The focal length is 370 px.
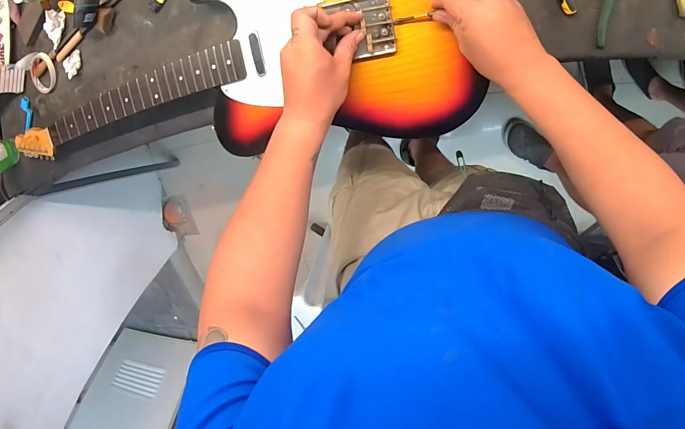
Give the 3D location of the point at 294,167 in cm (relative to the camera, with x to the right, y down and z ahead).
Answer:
(-5.2, -5.0, 39.4)

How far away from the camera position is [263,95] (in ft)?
1.540

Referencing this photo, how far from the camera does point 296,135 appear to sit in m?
0.392

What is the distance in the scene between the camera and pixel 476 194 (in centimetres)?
50.0

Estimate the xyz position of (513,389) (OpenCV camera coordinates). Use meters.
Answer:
(0.094, 0.106, 0.180)

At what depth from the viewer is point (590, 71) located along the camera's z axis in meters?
1.017

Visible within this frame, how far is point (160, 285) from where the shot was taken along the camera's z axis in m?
1.616

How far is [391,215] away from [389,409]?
40.3 centimetres

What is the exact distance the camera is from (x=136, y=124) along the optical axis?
555mm

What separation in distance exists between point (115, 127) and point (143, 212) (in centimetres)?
103.6

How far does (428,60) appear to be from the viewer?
1.389 feet

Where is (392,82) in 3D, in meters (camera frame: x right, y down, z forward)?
(0.061, -0.171, 0.449)

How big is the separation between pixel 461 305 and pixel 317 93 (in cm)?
26.0

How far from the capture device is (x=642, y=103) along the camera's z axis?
101.9 centimetres

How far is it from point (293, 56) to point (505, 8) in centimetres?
23.1

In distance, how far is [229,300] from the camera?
14.38 inches
